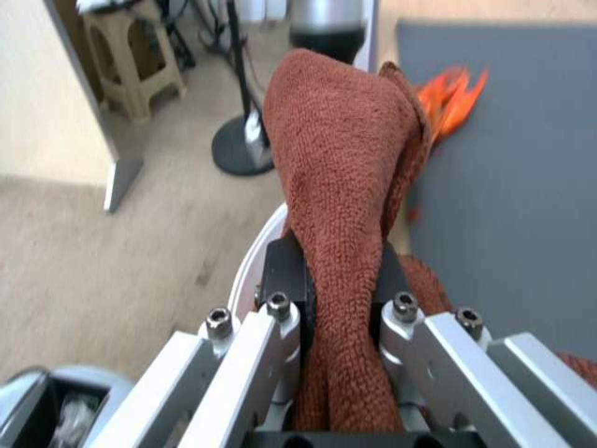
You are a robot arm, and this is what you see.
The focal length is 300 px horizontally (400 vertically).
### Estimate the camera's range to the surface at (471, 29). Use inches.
12.7 inches

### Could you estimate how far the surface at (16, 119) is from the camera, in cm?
124.0 centimetres

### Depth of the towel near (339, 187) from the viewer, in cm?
11.3 centimetres

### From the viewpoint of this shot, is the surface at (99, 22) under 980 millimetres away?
no

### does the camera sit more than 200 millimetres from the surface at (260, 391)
no

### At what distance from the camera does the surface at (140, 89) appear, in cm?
160.1 centimetres

